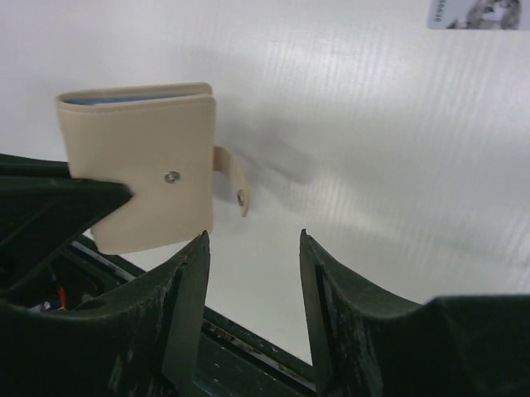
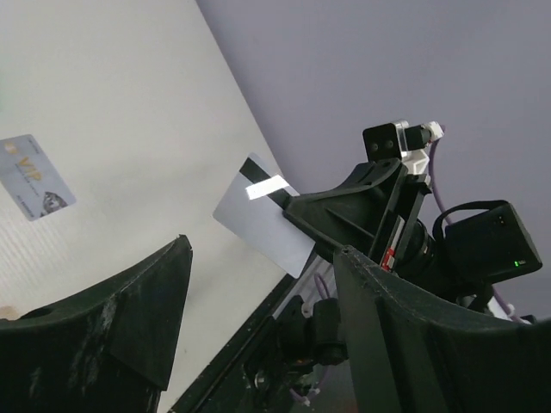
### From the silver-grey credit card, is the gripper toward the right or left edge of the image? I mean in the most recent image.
right

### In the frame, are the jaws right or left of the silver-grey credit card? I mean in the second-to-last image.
left

